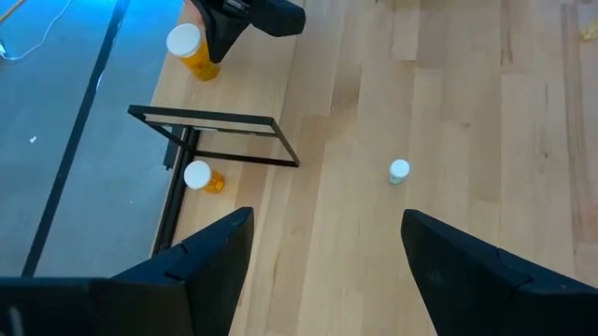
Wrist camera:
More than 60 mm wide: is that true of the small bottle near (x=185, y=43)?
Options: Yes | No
No
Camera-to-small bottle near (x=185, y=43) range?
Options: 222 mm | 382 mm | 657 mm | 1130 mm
382 mm
